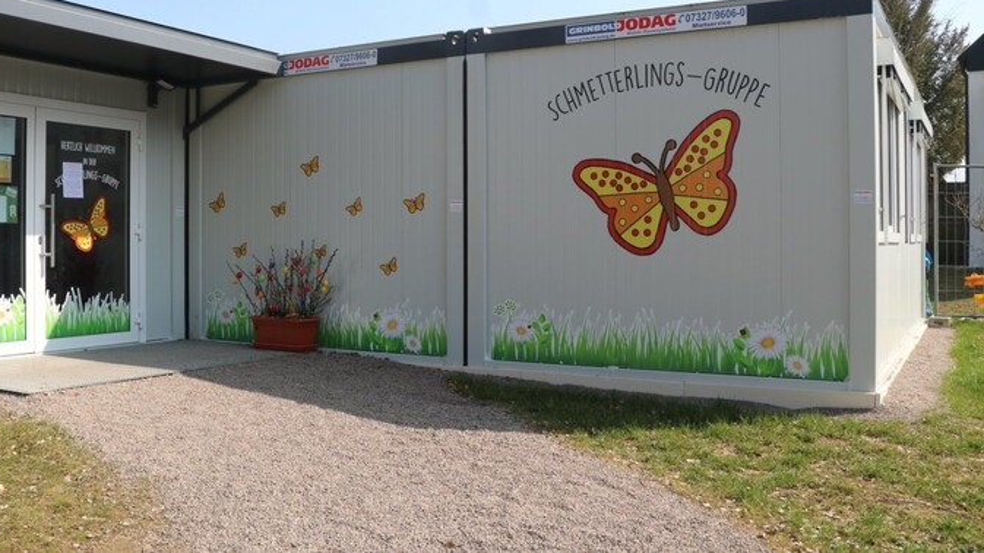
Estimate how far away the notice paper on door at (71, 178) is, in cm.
939.8
